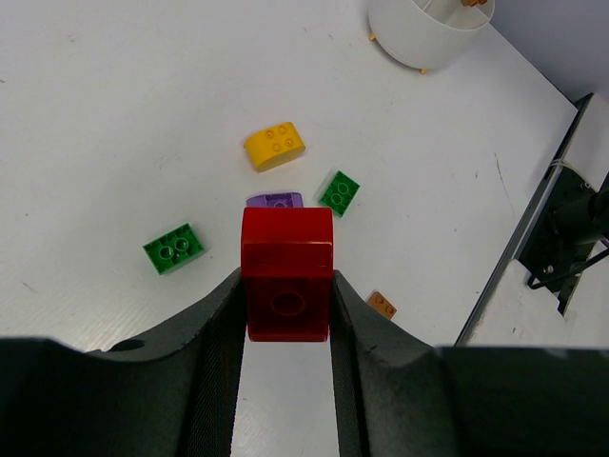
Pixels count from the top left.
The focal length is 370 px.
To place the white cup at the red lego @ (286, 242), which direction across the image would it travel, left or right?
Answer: left
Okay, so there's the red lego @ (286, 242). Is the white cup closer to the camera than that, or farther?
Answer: farther
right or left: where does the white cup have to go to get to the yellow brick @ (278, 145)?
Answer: left
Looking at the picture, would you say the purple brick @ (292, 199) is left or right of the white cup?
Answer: left
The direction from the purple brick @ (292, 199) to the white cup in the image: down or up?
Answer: up
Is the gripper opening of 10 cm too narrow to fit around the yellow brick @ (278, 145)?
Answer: No.
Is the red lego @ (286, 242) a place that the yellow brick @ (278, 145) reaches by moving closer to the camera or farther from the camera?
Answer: closer
